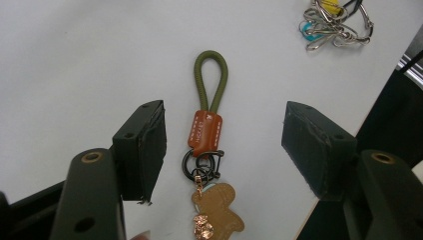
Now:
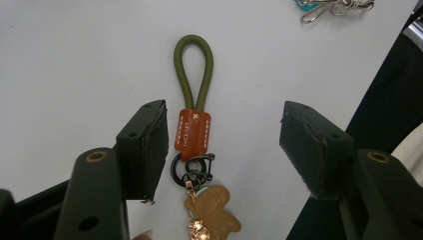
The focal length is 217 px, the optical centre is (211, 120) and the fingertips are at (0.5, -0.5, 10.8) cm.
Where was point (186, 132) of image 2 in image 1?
[200, 130]
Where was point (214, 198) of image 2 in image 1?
[221, 195]
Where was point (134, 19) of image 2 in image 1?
[163, 35]
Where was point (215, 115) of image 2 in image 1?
[227, 120]
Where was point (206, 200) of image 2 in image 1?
[212, 196]
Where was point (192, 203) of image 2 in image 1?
[199, 197]
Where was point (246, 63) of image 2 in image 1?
[257, 78]
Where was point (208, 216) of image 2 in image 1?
[213, 212]
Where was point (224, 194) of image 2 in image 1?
[230, 192]
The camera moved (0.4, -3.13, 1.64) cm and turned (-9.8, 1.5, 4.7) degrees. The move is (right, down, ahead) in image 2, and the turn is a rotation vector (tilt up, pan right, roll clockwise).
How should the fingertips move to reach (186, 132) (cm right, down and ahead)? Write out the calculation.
Match in image 1: (200, 130)
Lens distortion: small
Without the rotation = (200, 130) rotated by (9.8, -1.5, -4.7) degrees = (194, 94)
Shift in y = 94 - 132 = -38 px
Pixels from centre = 94 - 120 = -26 px
Depth = (focal length × move down - pixels from centre × move ahead) / shift = (217 × (-3.13) - (-26) × 1.64) / (-38) = (-679.21 - (-42.64)) / (-38) = -636.57 / (-38) = 16.8 cm
Right of the camera = (x - centre x) × depth / focal length = (186 - 211) × 16.8 / 217 = -1.9 cm
Down from the camera = (y - centre y) × depth / focal length = (132 - 120) × 16.8 / 217 = 0.9 cm
Offset = (right, down, depth) - fingertips = (-1.9, 0.9, 16.8) - (0.5, -0.5, 10.8) = (-2.4, 1.4, 6.0) cm
If I closed now, would that point be between the fingertips? no
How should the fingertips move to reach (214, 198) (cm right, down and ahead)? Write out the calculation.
Match in image 1: (221, 195)
Lens distortion: small
Without the rotation = (221, 195) rotated by (9.8, -1.5, -4.7) degrees = (219, 155)
Shift in y = 155 - 198 = -43 px
Pixels from centre = 155 - 120 = 35 px
Depth = (focal length × move down - pixels from centre × move ahead) / shift = (217 × (-3.13) - 35 × 1.64) / (-43) = (-679.21 - 57.4) / (-43) = -736.61 / (-43) = 17.1 cm
Right of the camera = (x - centre x) × depth / focal length = (214 - 211) × 17.1 / 217 = 0.2 cm
Down from the camera = (y - centre y) × depth / focal length = (198 - 120) × 17.1 / 217 = 6.1 cm
Offset = (right, down, depth) - fingertips = (0.2, 6.1, 17.1) - (0.5, -0.5, 10.8) = (-0.3, 6.6, 6.3) cm
If I closed now, would that point be between the fingertips? no
